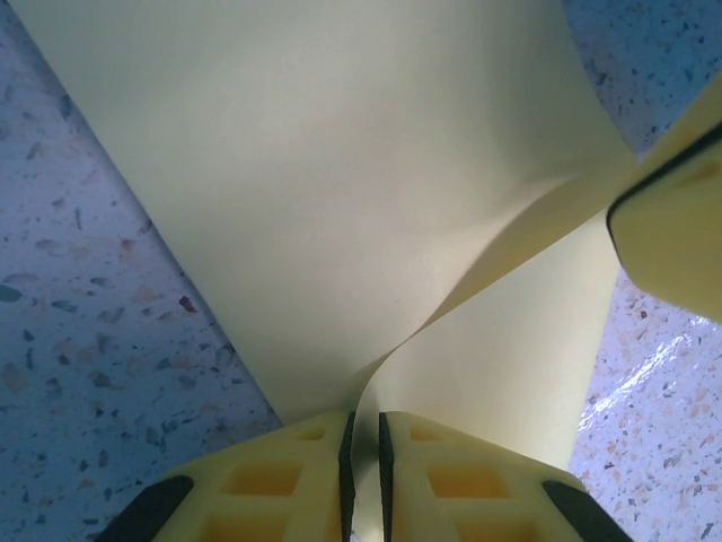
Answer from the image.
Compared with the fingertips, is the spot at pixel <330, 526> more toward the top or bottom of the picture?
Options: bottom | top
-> bottom
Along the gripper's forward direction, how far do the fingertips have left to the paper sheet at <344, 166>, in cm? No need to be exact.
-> 2 cm
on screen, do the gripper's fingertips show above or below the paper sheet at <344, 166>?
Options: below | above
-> below
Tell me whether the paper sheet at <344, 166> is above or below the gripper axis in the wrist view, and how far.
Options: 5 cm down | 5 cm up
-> 5 cm up
